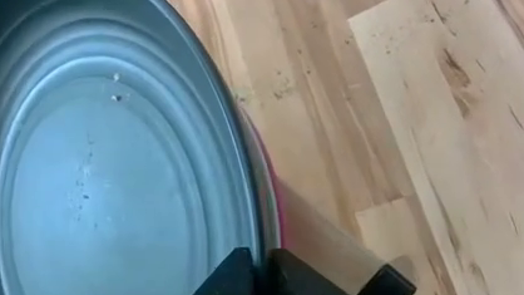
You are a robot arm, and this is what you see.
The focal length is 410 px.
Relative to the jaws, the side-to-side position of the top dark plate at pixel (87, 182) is seven centimetres to the left.
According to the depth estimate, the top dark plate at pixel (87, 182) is sixteen centimetres from the camera.
